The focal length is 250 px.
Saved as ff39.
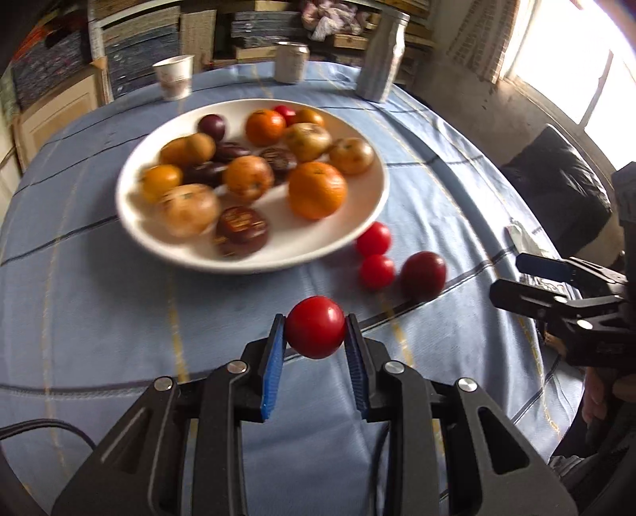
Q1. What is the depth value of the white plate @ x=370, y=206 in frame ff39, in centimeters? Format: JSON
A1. {"estimate_cm": 19.0}

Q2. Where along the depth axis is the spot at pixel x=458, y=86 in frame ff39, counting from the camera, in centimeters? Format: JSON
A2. {"estimate_cm": 103.8}

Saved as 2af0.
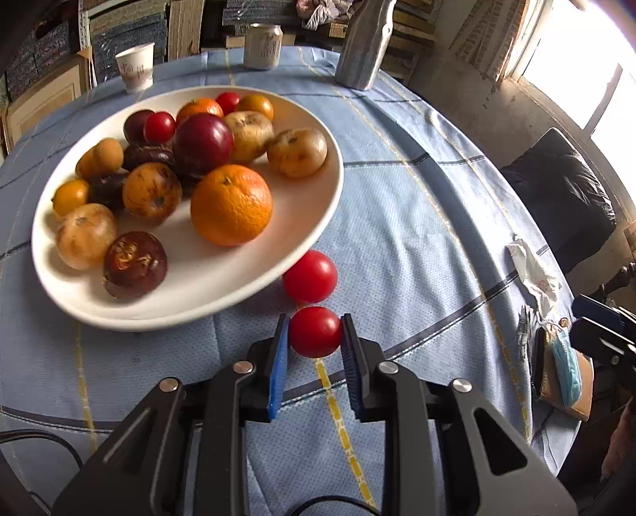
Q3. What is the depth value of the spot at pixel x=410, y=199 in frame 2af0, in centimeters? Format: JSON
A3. {"estimate_cm": 21.0}

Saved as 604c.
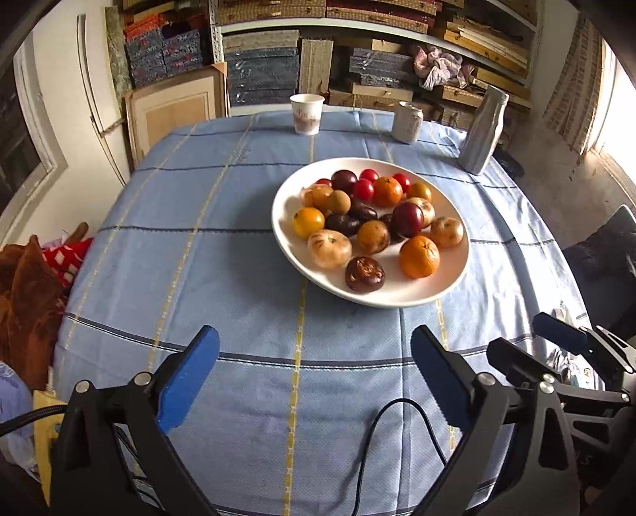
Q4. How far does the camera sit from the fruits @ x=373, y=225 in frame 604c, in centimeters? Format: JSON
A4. {"estimate_cm": 25.5}

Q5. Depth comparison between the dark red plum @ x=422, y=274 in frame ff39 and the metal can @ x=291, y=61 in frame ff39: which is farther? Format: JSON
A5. {"estimate": "metal can"}

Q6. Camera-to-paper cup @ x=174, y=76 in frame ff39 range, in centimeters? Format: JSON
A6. {"estimate_cm": 28.1}

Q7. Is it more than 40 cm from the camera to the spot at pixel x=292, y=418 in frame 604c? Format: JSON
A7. {"estimate": false}

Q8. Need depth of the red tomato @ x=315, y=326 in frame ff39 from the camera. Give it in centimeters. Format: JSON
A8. {"estimate_cm": 10.6}

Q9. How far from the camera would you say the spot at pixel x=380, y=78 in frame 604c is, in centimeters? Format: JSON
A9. {"estimate_cm": 100.0}

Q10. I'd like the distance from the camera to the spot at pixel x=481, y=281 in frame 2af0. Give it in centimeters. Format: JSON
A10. {"estimate_cm": 18.0}

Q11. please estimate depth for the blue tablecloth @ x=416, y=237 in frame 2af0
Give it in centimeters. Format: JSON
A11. {"estimate_cm": 18.8}

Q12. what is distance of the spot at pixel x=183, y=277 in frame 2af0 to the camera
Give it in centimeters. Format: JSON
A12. {"estimate_cm": 12.5}

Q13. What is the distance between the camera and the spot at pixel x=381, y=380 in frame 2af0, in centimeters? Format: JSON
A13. {"estimate_cm": 7.4}

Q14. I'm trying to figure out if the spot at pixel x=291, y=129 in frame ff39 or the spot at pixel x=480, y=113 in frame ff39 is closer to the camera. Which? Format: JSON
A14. {"estimate": "spot at pixel x=291, y=129 in frame ff39"}

